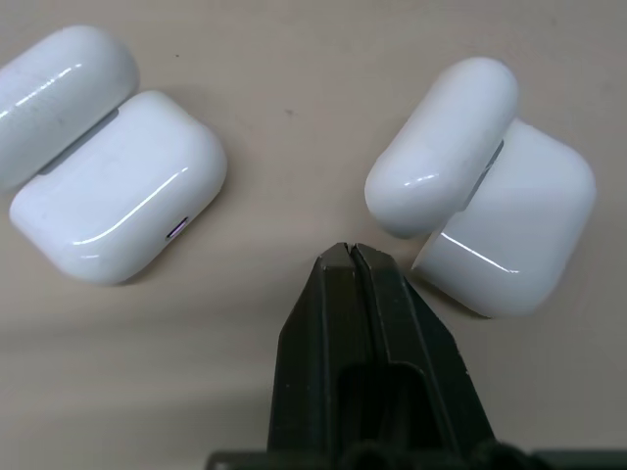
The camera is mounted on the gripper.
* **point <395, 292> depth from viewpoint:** 7.9cm.
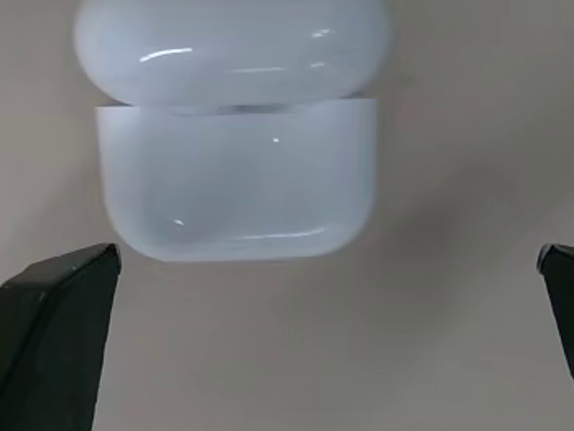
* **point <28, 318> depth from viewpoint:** 7.0cm.
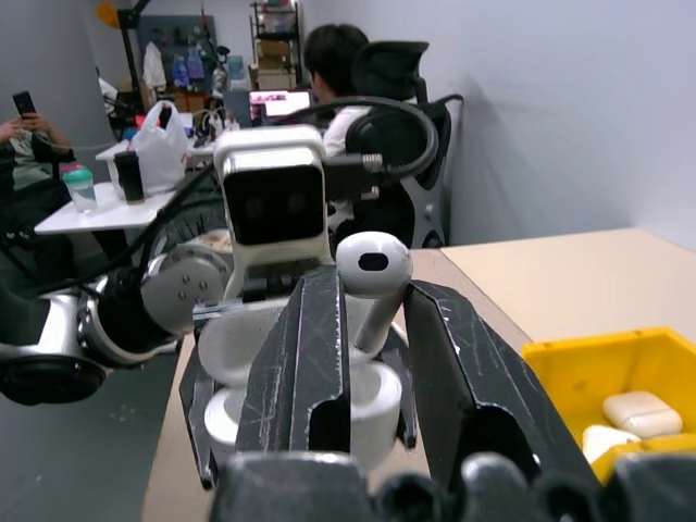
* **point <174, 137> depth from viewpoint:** 141.5cm.
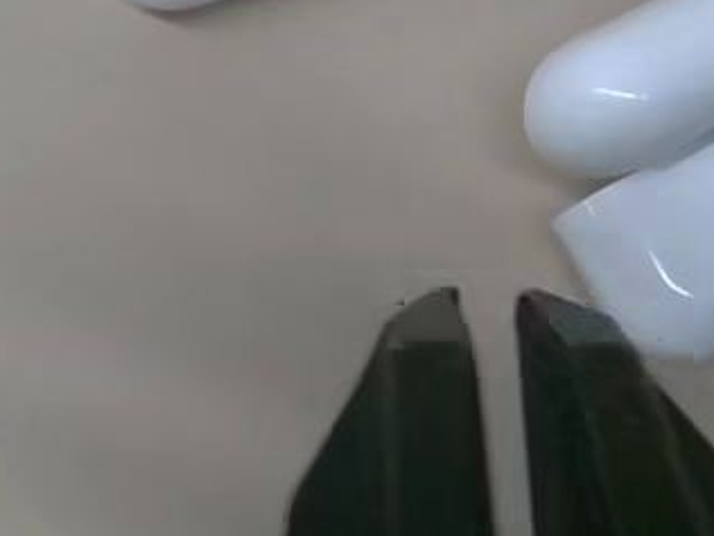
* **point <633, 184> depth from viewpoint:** 12.3cm.
